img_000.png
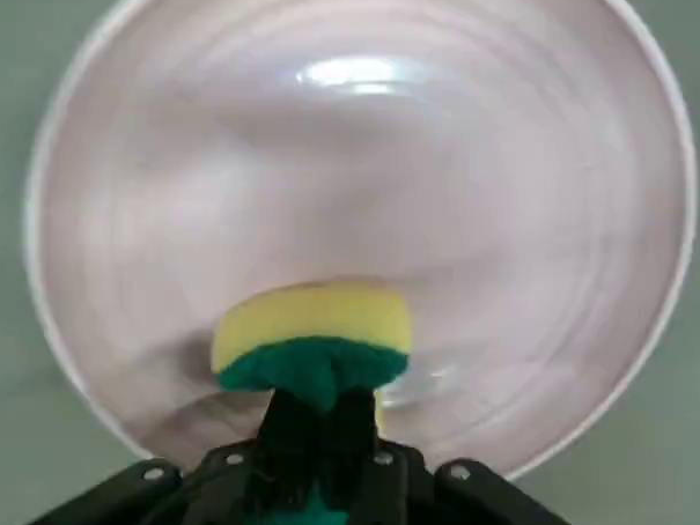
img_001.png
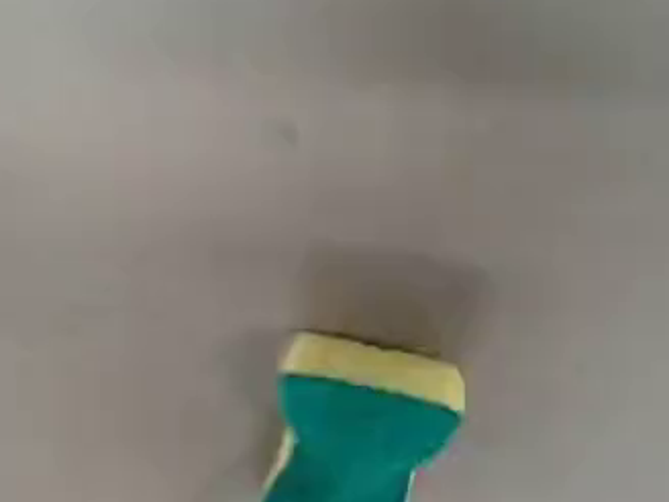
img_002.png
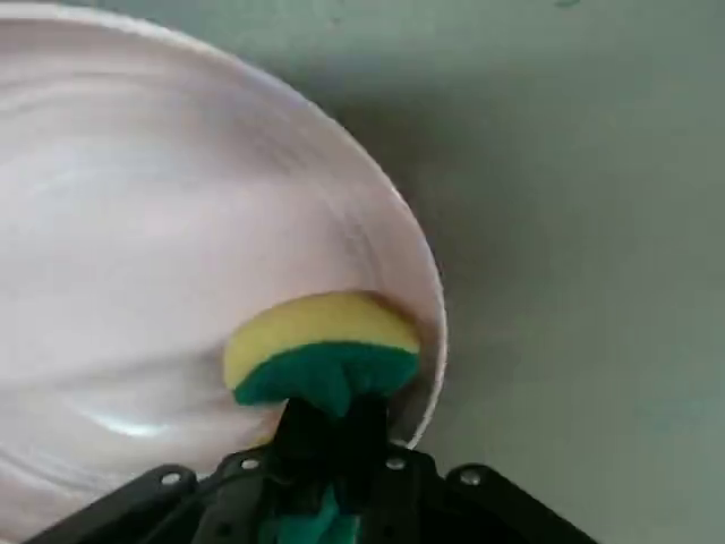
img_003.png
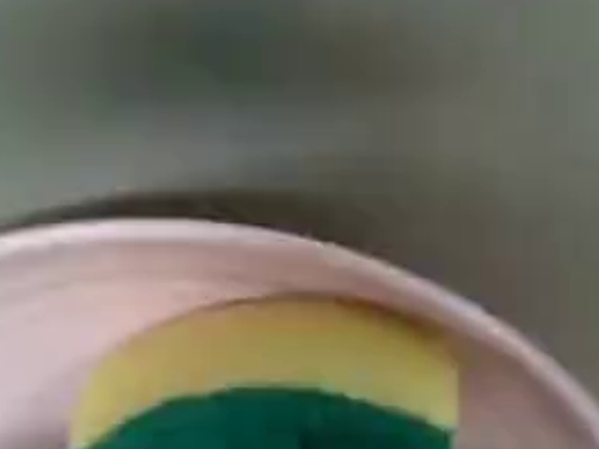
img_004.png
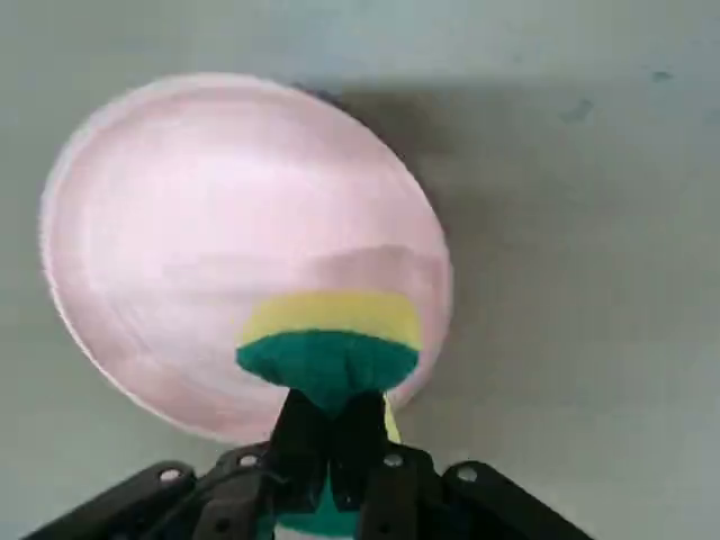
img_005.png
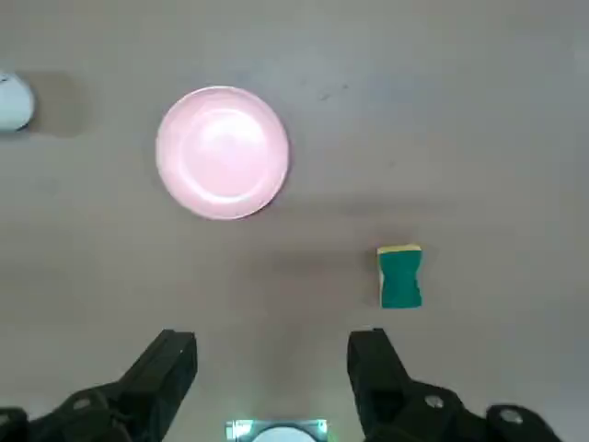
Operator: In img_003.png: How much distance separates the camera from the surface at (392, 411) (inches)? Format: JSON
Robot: {"estimate_in": 5.7}
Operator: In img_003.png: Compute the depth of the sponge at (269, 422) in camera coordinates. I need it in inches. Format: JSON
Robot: {"estimate_in": 5.6}
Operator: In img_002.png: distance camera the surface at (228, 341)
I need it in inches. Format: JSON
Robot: {"estimate_in": 6.3}
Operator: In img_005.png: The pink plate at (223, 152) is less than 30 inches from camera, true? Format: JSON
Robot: {"estimate": true}
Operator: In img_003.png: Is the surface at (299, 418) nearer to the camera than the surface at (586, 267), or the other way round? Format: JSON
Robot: {"estimate": "surface at (299, 418)"}
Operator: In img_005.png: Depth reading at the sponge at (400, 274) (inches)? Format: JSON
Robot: {"estimate_in": 22.7}
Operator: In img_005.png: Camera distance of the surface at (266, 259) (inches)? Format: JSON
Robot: {"estimate_in": 23.8}
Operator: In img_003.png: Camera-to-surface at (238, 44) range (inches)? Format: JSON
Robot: {"estimate_in": 6.0}
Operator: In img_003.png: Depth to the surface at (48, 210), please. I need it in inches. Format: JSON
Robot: {"estimate_in": 6.3}
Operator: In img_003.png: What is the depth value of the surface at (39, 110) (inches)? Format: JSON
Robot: {"estimate_in": 6.1}
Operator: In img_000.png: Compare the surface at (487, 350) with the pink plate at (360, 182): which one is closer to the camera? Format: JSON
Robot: {"estimate": "pink plate at (360, 182)"}
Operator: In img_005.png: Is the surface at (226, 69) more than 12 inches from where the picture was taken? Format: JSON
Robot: {"estimate": true}
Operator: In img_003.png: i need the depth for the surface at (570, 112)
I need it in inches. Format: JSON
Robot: {"estimate_in": 6.2}
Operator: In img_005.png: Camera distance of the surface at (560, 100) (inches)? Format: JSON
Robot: {"estimate_in": 21.0}
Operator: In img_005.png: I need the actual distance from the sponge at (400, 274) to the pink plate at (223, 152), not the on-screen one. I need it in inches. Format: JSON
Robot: {"estimate_in": 13.6}
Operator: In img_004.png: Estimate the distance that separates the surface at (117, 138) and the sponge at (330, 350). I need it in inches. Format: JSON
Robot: {"estimate_in": 5.8}
